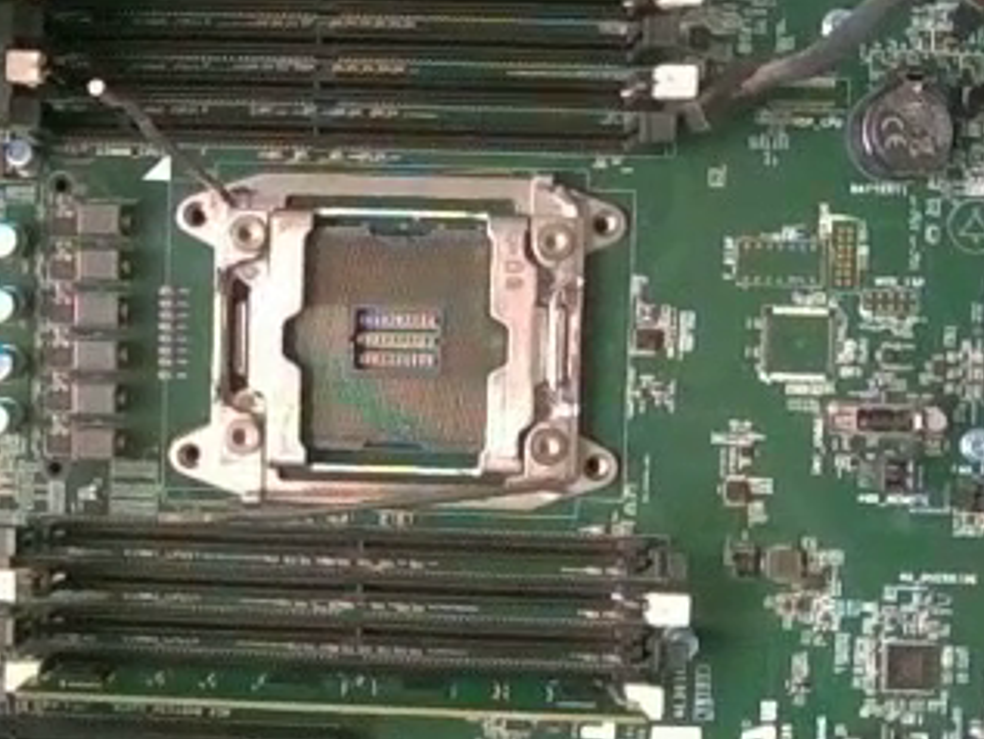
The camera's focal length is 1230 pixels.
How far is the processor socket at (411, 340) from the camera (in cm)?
28.1
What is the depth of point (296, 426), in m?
0.28
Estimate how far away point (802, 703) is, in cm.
28.3
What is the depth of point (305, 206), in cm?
28.2
